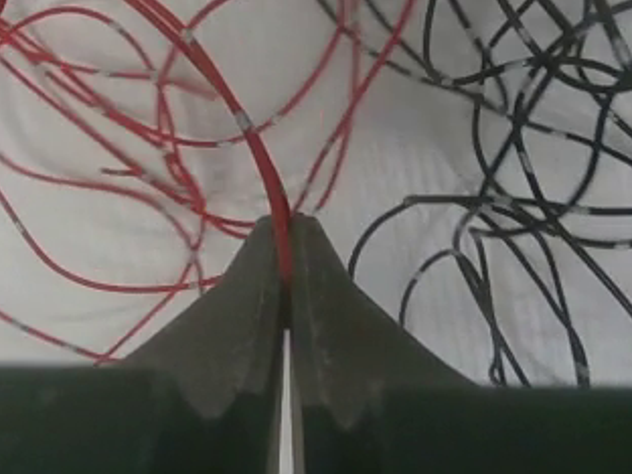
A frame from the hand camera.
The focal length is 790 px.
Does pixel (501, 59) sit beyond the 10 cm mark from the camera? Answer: Yep.
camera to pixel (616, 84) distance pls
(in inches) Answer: That's 6.6 in.
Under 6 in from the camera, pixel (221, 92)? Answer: Nope.
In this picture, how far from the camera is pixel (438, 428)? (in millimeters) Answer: Estimated at 34 mm.
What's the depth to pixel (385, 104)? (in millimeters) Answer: 181 mm.
